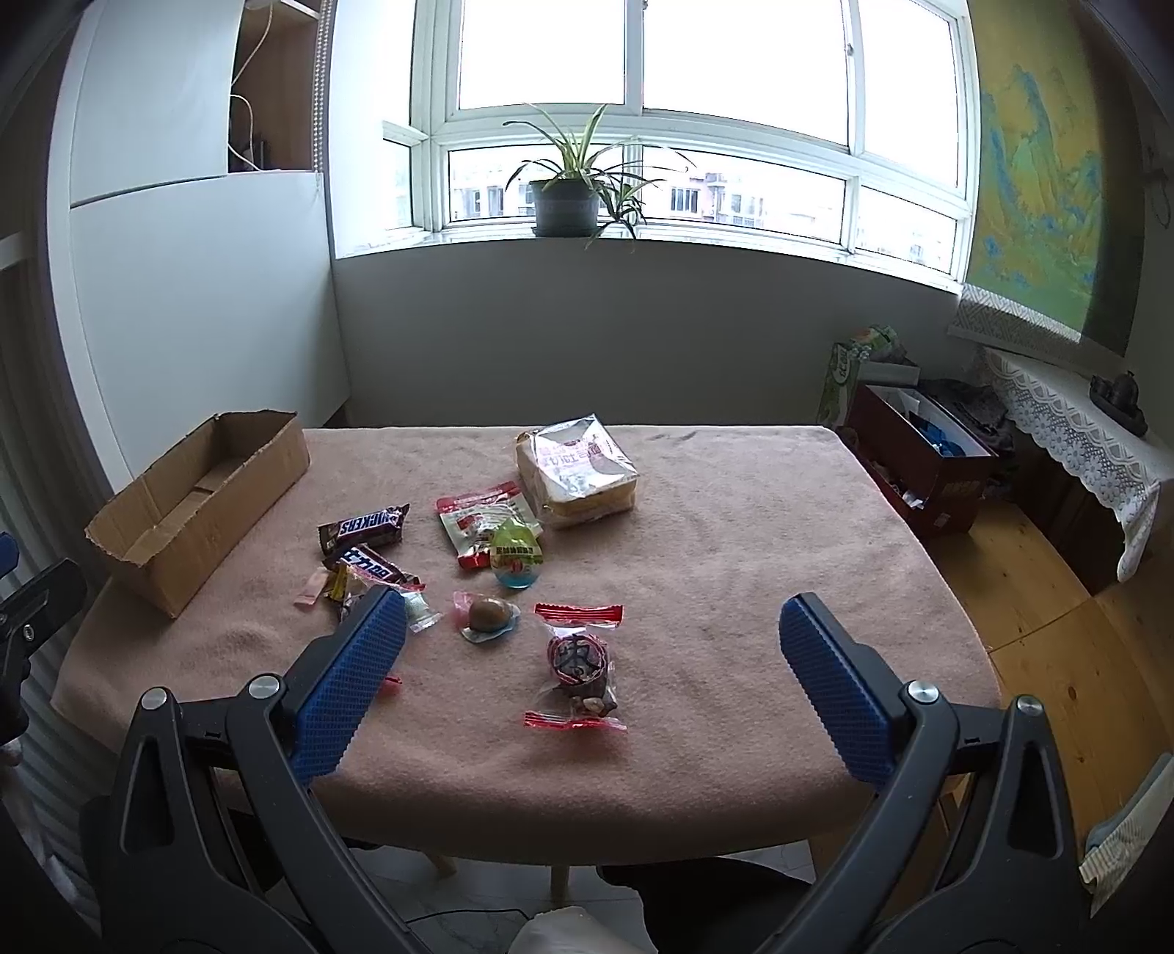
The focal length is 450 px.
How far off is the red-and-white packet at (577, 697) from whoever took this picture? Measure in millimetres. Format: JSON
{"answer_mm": 225}
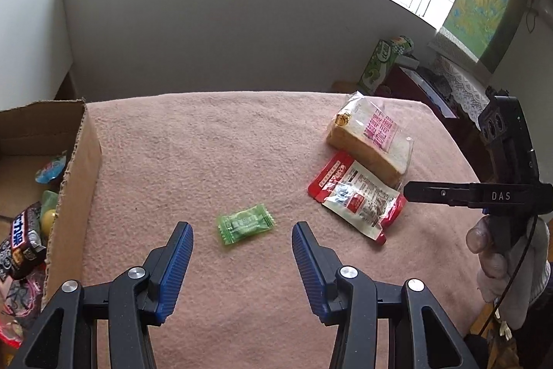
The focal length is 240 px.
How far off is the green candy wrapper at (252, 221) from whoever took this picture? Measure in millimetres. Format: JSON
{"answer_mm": 194}
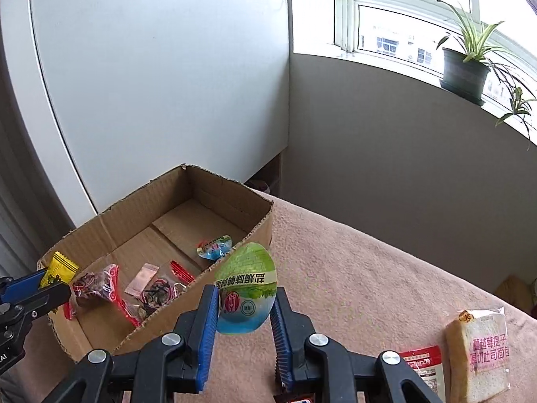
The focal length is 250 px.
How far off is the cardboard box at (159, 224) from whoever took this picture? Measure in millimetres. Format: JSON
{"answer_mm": 340}
